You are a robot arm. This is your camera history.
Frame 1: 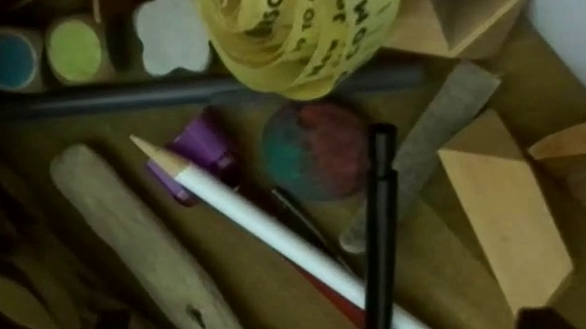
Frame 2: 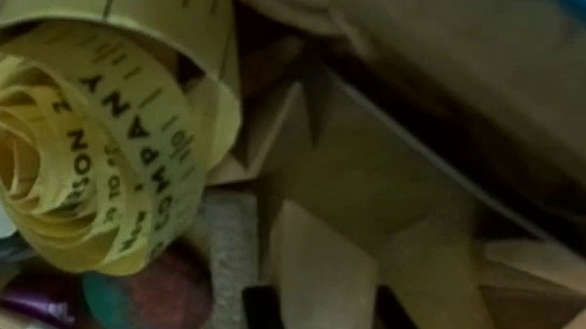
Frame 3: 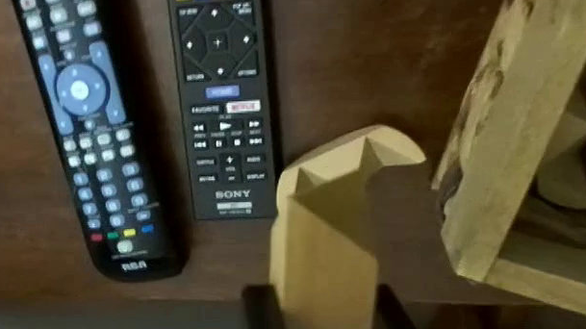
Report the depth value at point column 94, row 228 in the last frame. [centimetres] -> Looks like 36 cm.
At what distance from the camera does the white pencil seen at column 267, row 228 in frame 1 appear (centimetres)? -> I'd estimate 23 cm.
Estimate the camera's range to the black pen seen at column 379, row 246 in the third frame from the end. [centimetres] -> Somewhere near 22 cm.
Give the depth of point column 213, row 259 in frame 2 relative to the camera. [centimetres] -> Depth: 19 cm.
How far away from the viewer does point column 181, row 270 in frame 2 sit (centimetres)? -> Somewhere near 19 cm.
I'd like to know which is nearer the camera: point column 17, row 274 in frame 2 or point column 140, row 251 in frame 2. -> Pretty sure it's point column 140, row 251 in frame 2.
